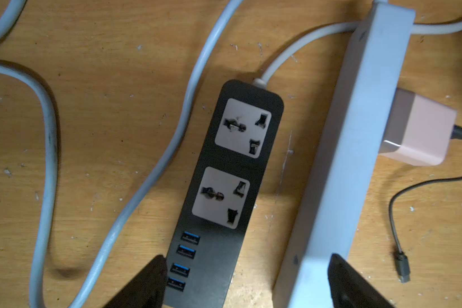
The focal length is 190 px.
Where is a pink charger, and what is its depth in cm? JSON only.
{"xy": [421, 122], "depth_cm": 13.0}
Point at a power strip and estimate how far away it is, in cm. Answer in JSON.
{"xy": [207, 240], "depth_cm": 13.3}
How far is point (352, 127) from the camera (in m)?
0.126
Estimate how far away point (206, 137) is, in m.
0.136
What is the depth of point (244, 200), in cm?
13.5
